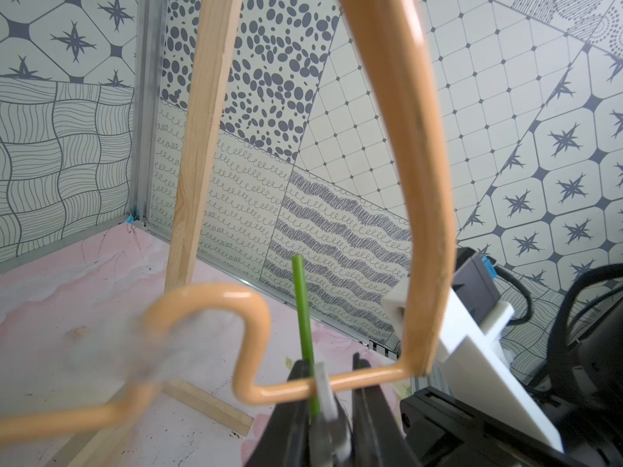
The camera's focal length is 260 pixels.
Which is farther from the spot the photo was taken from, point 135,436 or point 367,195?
point 367,195

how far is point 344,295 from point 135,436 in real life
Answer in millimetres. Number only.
424

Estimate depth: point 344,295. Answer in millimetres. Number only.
633

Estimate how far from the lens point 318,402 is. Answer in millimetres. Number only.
73

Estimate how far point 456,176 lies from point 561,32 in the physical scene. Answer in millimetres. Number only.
228

